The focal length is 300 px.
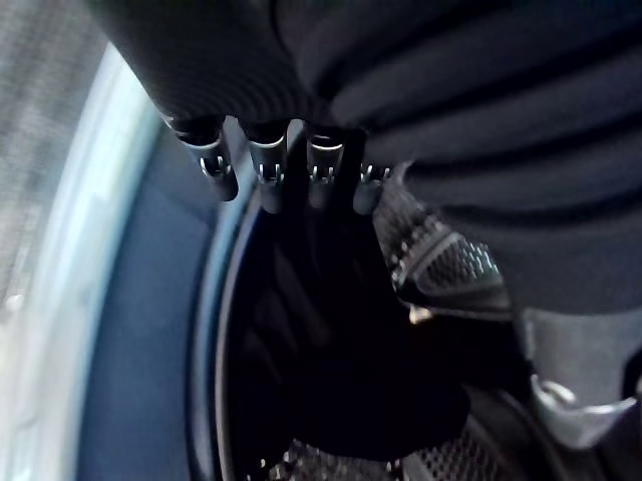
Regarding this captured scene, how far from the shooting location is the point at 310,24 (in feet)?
0.178

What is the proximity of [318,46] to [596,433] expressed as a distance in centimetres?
13.7

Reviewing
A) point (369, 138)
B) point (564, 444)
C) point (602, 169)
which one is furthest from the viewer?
point (564, 444)

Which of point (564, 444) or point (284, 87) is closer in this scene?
point (284, 87)

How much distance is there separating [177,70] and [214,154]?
49mm

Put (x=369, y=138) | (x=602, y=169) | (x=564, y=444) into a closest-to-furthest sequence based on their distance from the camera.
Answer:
(x=602, y=169) < (x=369, y=138) < (x=564, y=444)

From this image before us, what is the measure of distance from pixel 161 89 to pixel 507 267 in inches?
3.88

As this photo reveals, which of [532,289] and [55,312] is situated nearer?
[532,289]

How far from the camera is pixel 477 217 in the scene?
0.068 metres

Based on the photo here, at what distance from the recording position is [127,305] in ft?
0.482

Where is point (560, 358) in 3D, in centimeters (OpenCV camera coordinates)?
(6.3, 3.0, 8.3)

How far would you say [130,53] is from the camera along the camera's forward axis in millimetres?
71

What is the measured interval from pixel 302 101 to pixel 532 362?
99mm

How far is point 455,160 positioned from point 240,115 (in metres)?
0.062

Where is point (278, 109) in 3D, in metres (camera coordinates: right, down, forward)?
(-0.014, -0.039, 0.084)

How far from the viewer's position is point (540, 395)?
0.097 m

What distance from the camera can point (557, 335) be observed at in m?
0.078

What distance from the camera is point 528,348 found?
0.285ft

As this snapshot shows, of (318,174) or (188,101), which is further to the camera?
(318,174)

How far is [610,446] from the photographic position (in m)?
0.124

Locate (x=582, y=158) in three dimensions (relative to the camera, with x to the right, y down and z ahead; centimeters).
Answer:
(4.1, -1.5, 5.0)

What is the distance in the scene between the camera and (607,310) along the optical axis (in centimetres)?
6.8
